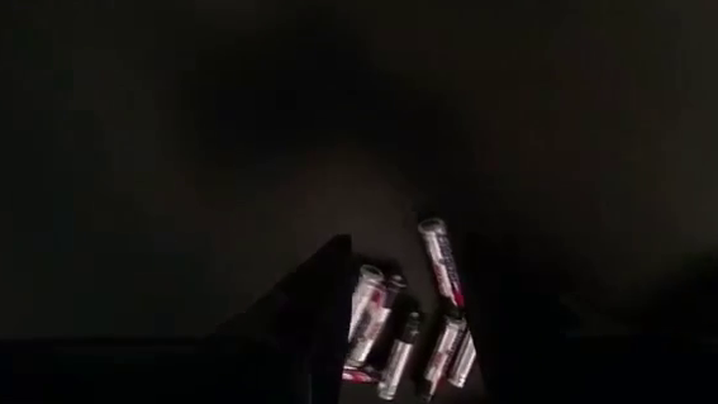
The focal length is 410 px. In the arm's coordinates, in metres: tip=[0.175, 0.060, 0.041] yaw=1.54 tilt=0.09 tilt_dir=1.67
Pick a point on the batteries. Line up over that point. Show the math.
Batteries: pixel (398, 361)
Going straight down, the gripper lands at: (376, 180)
Error right in the picture: about 0.009 m
Error up in the picture: about -0.081 m
Picture right, in the arm's axes = (cos(yaw), sin(yaw)) = (cos(1.54), sin(1.54)) = (0.031, 1.000)
Picture up, in the arm's axes = (-sin(yaw), cos(yaw)) = (-1.000, 0.031)
Move = error right * picture right + error up * picture up = 0.009 * (0.031, 1.000) + (-0.081) * (-1.000, 0.031) = (0.081, 0.006) m
Target = tip + move = (0.175, 0.060) + (0.081, 0.006) = (0.256, 0.066) m
Length of the move = sqrt(0.081^2 + 0.006^2) = 0.081 m
Already lined up (within 0.02 m)? 0.081 >= 0.02, so no
